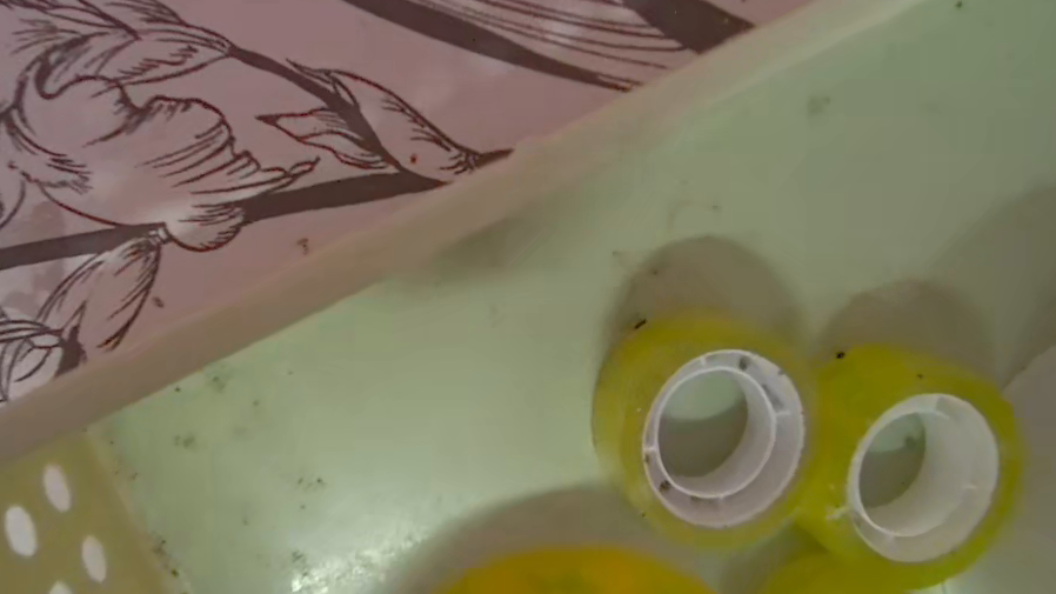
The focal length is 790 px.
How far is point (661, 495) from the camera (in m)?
0.16
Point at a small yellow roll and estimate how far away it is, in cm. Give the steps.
Location: (919, 538)
Opposite edges: (902, 585), (923, 357)
Size in the image = sqrt((923 - 902)^2 + (585 - 357)^2) = 229 px
Real size: about 4.7 cm
Depth = focal length * real size / size in the image = 790 * 4.7 / 229 = 16.2 cm
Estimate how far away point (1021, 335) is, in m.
0.18
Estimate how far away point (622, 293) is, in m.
0.17
